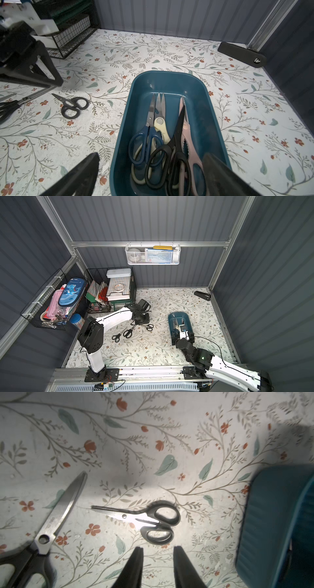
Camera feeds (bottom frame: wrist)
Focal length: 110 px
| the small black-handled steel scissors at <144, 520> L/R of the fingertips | left |
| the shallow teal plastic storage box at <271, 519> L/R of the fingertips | right |
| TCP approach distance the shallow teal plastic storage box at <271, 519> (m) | 0.056 |
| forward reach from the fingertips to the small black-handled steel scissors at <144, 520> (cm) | 5.4 |
